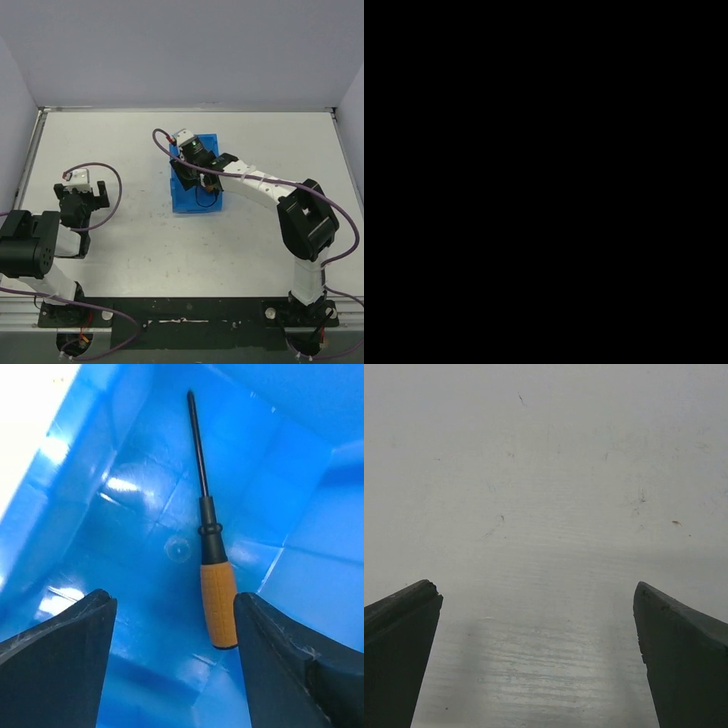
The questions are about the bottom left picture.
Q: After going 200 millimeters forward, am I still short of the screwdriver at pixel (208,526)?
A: No
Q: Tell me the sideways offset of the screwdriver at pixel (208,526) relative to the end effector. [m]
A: To line the gripper up with the screwdriver at pixel (208,526), it needs to move 0.022 meters right.
